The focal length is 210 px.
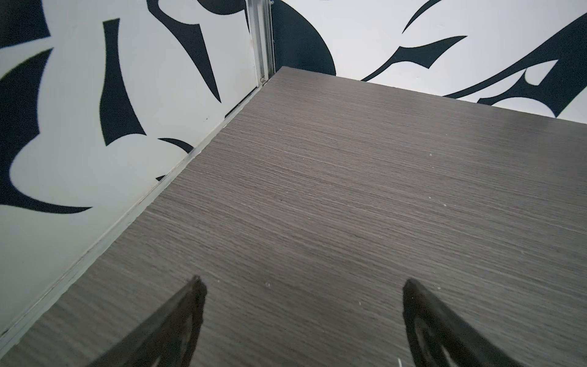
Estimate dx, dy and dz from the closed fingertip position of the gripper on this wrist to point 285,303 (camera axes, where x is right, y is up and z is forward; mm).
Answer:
(-11, -39, 61)

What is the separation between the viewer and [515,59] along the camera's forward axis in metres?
0.322

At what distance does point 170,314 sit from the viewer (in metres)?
0.073

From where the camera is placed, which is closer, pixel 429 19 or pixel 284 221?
pixel 284 221

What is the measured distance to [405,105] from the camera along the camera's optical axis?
34.7 cm

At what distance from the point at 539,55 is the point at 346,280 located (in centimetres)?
43.3

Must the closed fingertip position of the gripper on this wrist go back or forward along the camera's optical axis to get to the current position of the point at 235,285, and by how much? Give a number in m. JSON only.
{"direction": "forward", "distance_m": 0.068}

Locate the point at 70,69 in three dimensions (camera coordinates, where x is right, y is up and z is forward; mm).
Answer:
(-208, 88, 184)

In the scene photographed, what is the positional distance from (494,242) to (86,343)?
0.331 meters

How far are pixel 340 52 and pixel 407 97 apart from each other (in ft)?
0.503

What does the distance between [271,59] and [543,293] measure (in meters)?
0.506

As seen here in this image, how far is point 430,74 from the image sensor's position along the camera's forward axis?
14.75 inches

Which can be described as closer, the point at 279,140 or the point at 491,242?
the point at 491,242

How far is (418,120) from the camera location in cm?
32.0

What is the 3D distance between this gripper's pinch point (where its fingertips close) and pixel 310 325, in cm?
7.2

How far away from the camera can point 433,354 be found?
0.254 ft

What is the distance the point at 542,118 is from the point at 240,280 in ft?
1.617

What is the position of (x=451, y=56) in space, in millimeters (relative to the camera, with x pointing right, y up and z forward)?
(255, 188, 347)

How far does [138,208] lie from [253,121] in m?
0.187

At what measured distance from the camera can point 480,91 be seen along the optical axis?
14.31 inches

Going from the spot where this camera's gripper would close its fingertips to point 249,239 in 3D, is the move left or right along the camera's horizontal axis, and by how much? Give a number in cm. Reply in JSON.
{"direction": "left", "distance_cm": 4.7}

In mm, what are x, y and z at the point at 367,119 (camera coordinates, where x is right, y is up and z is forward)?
(103, 82, 320)

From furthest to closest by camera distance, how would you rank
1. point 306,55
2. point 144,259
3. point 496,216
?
point 306,55 → point 496,216 → point 144,259

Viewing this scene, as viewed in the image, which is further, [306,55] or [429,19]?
[306,55]

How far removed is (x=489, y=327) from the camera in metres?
0.146

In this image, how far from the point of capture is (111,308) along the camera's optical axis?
15.2cm

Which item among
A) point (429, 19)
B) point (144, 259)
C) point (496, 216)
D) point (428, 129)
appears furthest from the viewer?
point (429, 19)
